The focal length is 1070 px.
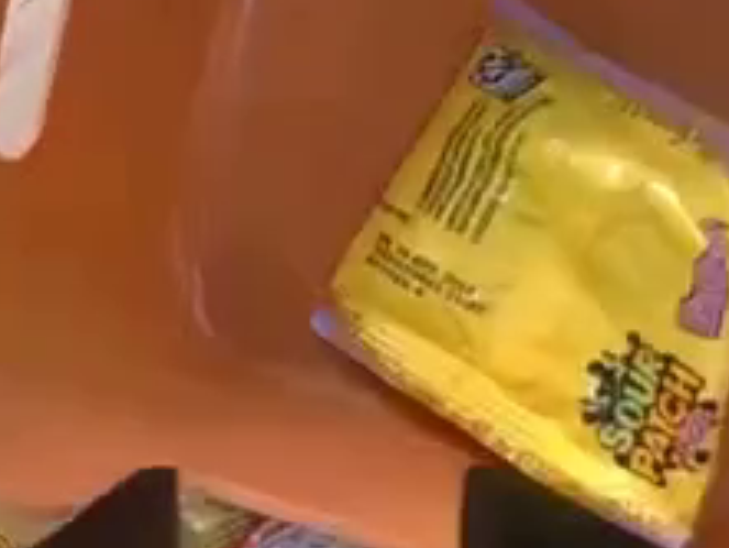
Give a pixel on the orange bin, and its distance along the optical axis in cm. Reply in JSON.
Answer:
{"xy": [169, 163], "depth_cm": 20.1}

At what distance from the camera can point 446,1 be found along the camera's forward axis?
0.200 meters

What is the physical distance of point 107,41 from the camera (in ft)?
0.555

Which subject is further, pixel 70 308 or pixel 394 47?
pixel 394 47

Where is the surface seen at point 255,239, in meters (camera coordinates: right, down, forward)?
(-0.022, -0.007, 0.208)

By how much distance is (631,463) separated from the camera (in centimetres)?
17.9

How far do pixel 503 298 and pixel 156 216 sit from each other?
6.7 centimetres

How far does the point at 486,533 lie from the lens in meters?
0.100

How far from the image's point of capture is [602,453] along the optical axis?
0.180 meters

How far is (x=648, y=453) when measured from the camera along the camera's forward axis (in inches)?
7.04

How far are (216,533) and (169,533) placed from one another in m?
0.124

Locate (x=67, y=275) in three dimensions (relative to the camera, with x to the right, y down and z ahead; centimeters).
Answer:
(-4.9, 0.0, 17.3)

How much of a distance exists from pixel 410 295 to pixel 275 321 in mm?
38

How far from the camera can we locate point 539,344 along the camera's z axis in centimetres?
18.0

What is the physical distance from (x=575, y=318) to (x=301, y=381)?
5.5 cm

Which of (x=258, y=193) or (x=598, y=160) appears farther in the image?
(x=258, y=193)

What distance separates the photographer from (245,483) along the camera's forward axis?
156 millimetres
